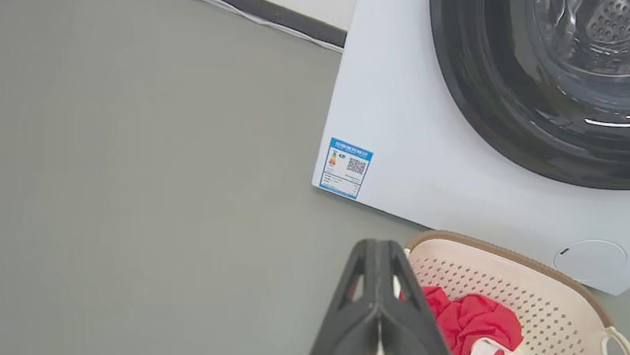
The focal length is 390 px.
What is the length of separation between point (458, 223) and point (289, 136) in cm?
36.6

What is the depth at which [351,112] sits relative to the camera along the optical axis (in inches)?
21.07

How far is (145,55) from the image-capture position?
0.882 metres

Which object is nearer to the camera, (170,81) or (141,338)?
(141,338)

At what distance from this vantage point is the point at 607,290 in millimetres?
605

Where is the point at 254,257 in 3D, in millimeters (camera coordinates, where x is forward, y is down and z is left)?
(582, 118, 87)

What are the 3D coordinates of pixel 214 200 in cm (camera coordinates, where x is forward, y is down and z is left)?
(64.4, 3.7, 15.7)

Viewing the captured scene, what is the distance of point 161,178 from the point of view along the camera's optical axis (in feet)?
2.164

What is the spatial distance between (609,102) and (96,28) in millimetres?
989

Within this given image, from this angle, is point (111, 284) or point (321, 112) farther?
point (321, 112)

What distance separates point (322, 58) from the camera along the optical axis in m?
1.015

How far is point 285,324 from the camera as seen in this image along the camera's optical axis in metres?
0.517

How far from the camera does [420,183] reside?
1.897ft

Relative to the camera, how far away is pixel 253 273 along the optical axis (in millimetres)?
563

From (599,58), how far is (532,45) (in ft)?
0.291

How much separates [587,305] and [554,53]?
329mm

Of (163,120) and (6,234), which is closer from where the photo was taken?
(6,234)

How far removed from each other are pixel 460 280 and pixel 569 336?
167 millimetres

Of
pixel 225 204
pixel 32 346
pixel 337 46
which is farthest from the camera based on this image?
pixel 337 46

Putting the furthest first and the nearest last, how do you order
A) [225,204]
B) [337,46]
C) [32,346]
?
[337,46] → [225,204] → [32,346]

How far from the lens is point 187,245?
581 millimetres

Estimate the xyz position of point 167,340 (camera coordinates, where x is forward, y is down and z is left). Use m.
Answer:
(0.486, 0.197, 0.176)

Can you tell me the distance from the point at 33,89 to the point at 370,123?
0.610 meters
